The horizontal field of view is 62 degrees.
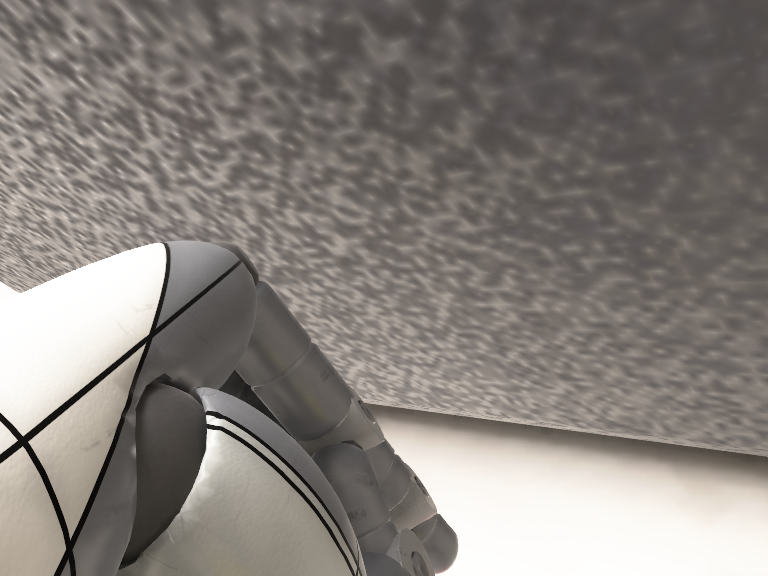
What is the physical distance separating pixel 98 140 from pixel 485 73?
0.198m

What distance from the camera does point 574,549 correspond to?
0.390 metres

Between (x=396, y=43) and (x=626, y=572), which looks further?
(x=626, y=572)

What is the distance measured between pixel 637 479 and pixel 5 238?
476 mm

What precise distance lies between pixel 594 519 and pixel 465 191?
266 mm

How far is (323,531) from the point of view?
9.0 cm

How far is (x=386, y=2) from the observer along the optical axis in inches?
6.61

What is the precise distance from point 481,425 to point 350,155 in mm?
306

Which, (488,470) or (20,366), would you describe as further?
(488,470)

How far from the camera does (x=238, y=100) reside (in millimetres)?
228

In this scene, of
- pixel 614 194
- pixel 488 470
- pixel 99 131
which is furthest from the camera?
pixel 488 470

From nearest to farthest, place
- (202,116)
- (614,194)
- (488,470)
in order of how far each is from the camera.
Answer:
(614,194) < (202,116) < (488,470)

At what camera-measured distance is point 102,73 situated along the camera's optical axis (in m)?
0.245

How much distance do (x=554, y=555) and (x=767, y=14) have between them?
34.5 centimetres

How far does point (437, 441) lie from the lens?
0.497m

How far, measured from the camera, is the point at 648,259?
0.715ft

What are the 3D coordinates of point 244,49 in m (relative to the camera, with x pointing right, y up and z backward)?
(-0.045, 0.076, -0.204)

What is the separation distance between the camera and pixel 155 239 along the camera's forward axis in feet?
1.211

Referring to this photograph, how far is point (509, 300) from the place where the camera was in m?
0.277

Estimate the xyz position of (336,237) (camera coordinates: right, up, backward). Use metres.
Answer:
(-0.021, 0.023, -0.287)

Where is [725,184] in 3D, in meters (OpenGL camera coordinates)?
(0.095, 0.029, -0.178)

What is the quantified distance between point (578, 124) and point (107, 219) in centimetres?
28.8

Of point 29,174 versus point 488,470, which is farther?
point 488,470
